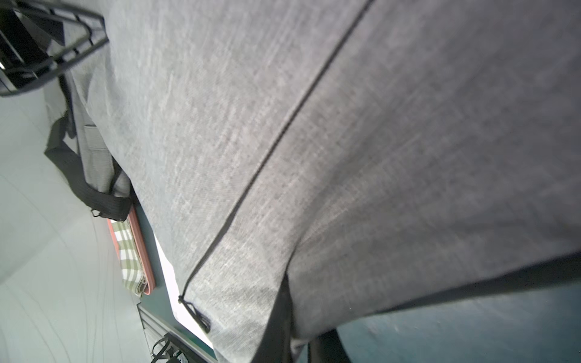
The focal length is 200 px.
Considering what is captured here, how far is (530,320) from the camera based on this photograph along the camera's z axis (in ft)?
0.330

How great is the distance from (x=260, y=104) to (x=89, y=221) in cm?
73.6

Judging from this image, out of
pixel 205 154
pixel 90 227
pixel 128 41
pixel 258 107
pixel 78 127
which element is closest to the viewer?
pixel 258 107

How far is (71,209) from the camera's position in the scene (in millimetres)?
527

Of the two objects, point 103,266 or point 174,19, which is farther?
point 103,266

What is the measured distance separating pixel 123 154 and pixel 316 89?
0.668ft

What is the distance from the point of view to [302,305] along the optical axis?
0.261ft

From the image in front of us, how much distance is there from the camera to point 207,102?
91 millimetres

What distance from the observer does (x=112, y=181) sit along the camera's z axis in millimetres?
386

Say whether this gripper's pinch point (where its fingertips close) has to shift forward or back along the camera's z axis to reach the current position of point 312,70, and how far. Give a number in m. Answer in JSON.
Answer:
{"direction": "back", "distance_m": 0.030}

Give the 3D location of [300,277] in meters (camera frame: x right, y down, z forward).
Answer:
(0.003, 0.043, 0.095)

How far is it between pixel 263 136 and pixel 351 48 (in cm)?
4.0

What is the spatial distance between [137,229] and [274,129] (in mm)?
528

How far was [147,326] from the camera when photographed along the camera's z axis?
594 millimetres

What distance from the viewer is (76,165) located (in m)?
0.383

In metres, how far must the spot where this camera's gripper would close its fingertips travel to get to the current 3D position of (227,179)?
0.059

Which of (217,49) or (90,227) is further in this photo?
(90,227)

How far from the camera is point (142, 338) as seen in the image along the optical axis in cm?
63.4

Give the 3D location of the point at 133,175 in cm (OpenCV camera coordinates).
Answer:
(-14.7, -0.2, 18.5)

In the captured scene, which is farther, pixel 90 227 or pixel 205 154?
pixel 90 227

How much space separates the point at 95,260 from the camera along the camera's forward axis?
0.558m

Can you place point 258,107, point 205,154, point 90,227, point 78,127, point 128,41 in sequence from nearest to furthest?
point 258,107 → point 205,154 → point 128,41 → point 78,127 → point 90,227

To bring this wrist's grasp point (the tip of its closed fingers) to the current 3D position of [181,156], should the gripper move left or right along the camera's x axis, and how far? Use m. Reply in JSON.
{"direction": "left", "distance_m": 0.063}

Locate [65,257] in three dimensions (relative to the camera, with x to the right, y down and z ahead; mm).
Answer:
(-579, 188, 515)

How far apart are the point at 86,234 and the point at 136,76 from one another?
0.655 meters

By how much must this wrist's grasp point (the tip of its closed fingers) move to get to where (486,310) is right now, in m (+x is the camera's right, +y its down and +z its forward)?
(0.104, 0.017, 0.015)

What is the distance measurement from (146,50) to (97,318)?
0.766 m
